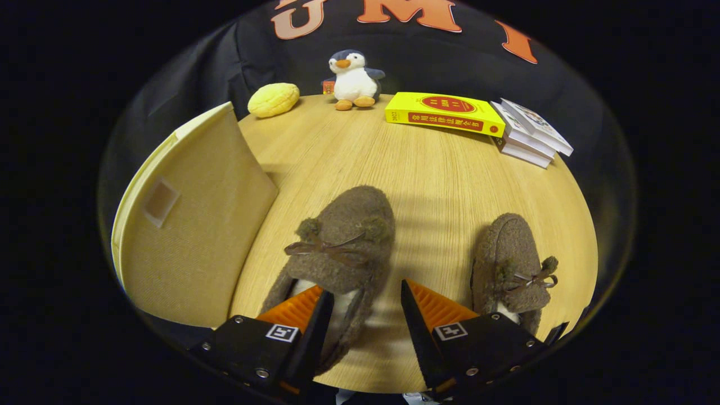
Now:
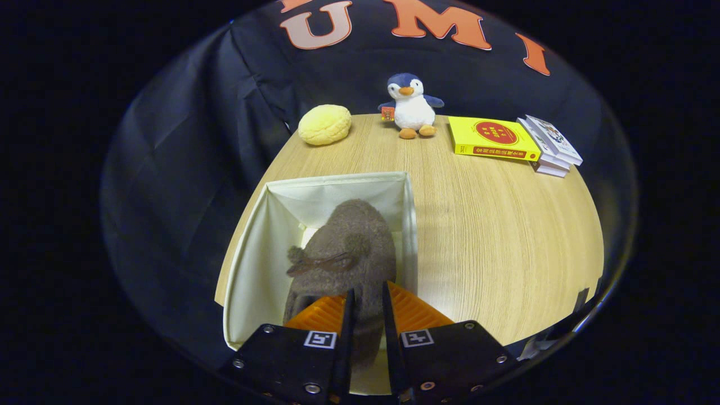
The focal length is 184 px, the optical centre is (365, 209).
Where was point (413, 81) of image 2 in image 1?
[351, 54]
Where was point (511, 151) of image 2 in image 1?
[461, 120]
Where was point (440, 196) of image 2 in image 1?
[339, 159]
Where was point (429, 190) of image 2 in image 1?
[330, 153]
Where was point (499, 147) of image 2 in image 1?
[443, 114]
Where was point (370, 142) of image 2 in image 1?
[307, 114]
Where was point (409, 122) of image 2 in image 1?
[344, 93]
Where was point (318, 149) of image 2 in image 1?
[260, 121]
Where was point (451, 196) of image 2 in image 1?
[353, 159]
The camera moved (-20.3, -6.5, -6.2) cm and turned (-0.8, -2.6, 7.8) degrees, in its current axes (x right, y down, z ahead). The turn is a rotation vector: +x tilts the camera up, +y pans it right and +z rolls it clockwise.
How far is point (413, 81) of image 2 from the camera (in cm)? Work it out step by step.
Match in image 1: (351, 54)
Lens distortion: too large to triangulate
Depth by eye ~ 35.6 cm
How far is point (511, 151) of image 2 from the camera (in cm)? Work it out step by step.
Match in image 1: (461, 120)
Lens distortion: too large to triangulate
Depth by eye ~ 34.7 cm
